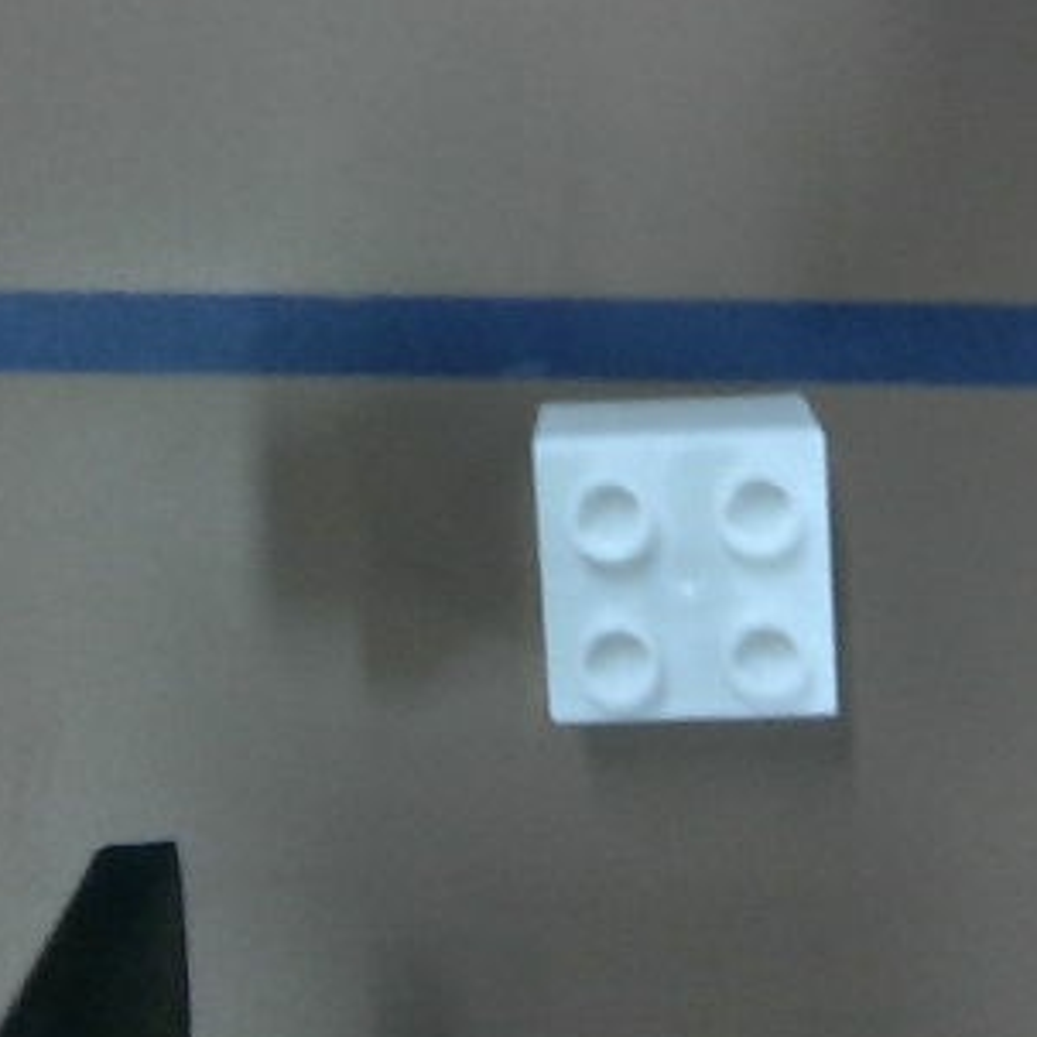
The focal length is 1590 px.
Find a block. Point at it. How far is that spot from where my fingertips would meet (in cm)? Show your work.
Where the fingertips would meet: at (655, 869), depth ≈ 16.0 cm
Block: at (686, 607), depth ≈ 17.8 cm
Ahead = object depth − fingertip depth = 17.8 − 16.0 = 1.8 cm
Right of the fingertips ≈ 0.5 cm
Down from the fingertips ≈ -2.3 cm
Straight-line distance = √(ahead² + right² + down²) = √(1.8² + 0.5² + (-2.3)²) = 3.0 cm
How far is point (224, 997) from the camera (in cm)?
21.1
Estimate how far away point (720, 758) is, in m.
0.203
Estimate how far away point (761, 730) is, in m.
0.203
